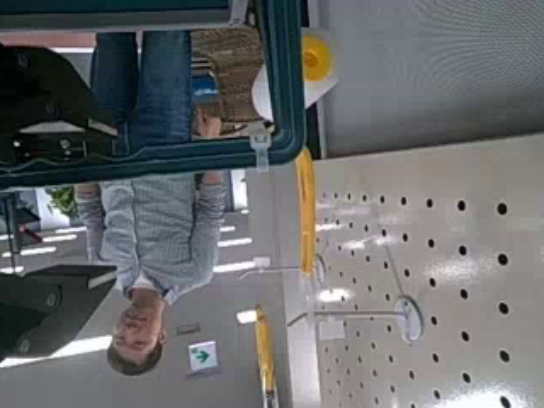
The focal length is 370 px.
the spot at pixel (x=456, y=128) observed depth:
27.2 cm.
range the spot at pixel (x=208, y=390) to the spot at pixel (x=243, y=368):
33.3 cm.
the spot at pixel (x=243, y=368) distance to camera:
308.1 cm.
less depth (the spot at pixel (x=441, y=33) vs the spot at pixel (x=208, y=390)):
The spot at pixel (x=441, y=33).
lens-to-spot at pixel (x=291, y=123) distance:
14.4 cm.
